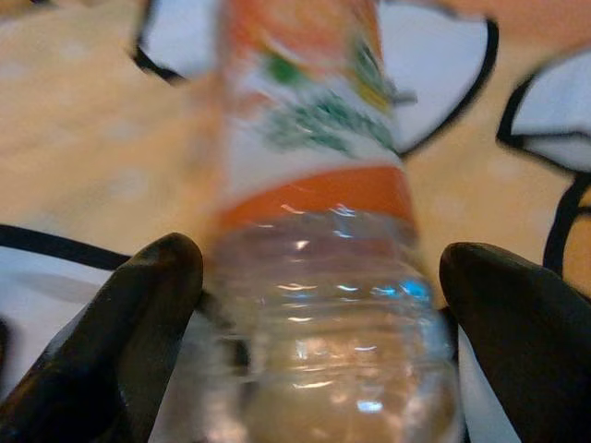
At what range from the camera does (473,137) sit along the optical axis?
12.9 cm

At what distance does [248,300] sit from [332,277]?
0.065ft

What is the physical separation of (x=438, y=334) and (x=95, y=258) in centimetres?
9.3

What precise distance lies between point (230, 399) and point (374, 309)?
0.121 feet

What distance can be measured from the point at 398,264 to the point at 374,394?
0.029 m

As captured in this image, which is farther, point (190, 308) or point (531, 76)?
point (531, 76)

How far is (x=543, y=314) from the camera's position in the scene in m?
0.065

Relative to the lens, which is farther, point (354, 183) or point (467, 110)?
point (467, 110)

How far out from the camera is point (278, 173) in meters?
0.094

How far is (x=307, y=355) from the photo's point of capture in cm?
7.7

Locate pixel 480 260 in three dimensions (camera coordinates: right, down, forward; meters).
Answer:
(0.041, 0.009, 0.084)

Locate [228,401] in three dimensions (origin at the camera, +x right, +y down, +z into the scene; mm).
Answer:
(-15, 40, 82)

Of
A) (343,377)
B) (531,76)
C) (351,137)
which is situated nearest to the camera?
(343,377)

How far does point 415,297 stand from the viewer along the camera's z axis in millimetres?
86

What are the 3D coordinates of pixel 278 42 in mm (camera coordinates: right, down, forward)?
(-5, -51, 108)

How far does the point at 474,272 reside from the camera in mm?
86

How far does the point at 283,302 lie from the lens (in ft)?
0.275

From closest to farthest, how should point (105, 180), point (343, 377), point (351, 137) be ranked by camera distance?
1. point (343, 377)
2. point (351, 137)
3. point (105, 180)

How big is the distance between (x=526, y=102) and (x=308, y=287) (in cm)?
11.4

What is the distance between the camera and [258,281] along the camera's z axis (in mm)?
87

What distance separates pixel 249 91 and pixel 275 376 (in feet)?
0.244

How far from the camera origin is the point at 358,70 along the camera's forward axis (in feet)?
0.371

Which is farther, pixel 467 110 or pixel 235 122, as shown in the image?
pixel 467 110
